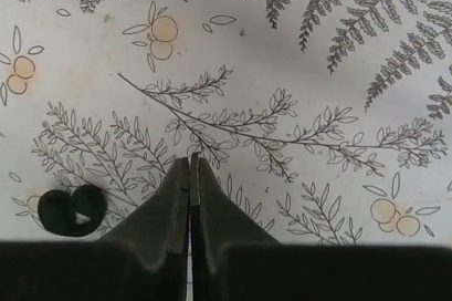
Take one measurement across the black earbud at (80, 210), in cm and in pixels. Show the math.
True size: about 2.8 cm
Opposite edges: (38, 210), (105, 210)
Size in pixels = 105 - 38 = 67 px
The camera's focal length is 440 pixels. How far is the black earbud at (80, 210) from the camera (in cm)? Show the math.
Distance = focal length * true size / size in pixels = 440 * 2.8 / 67 = 18.4 cm
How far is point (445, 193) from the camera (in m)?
0.154
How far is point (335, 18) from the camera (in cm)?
15.0
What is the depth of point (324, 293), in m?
0.032
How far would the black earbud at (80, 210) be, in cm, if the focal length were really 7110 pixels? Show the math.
Distance = focal length * true size / size in pixels = 7110 * 2.8 / 67 = 297.1 cm
